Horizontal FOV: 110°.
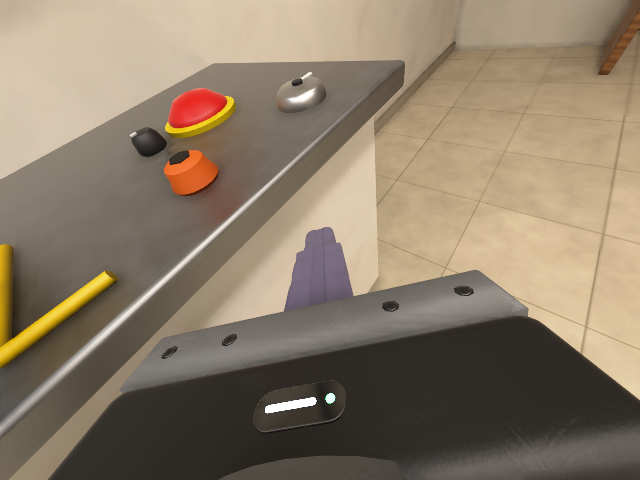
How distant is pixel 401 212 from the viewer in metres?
1.37

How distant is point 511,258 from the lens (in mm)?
1064

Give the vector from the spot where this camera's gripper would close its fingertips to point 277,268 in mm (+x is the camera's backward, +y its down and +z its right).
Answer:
(-276, 56, -89)

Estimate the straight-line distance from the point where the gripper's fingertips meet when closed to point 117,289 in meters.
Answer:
0.23

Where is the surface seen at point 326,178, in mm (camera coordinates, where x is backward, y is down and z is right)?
(-474, -129, 14)

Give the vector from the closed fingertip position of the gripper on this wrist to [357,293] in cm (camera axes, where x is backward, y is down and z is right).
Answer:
(-78.9, 22.8, 15.9)

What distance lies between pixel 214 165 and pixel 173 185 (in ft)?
0.20

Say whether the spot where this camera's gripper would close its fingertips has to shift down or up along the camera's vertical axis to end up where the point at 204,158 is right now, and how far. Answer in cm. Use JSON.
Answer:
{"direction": "up", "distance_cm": 11.6}

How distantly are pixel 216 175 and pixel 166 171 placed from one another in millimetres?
61

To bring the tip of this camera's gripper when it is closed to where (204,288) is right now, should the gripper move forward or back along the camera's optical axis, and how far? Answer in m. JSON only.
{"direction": "forward", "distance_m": 0.154}

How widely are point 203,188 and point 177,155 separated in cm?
5.6

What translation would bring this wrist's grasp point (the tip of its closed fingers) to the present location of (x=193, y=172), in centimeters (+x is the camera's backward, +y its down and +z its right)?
(-11.8, -9.2, -17.1)

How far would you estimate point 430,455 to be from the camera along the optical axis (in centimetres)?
3.4

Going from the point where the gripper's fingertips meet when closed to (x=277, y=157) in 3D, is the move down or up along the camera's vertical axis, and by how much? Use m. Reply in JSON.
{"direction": "up", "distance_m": 0.122}

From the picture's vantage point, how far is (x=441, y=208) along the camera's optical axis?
1.32m

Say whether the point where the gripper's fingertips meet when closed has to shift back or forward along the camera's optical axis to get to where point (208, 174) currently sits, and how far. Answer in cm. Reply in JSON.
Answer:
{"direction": "forward", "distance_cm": 13.2}

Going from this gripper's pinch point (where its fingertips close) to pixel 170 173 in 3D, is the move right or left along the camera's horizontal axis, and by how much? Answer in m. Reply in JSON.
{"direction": "left", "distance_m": 0.200}

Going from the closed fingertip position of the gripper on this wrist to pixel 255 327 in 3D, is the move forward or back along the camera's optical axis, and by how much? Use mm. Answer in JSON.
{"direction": "back", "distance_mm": 113}

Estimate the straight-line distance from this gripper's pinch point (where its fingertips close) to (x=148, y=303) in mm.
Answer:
194

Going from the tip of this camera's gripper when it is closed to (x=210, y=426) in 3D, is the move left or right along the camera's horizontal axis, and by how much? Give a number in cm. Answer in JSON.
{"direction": "left", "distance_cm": 2.5}
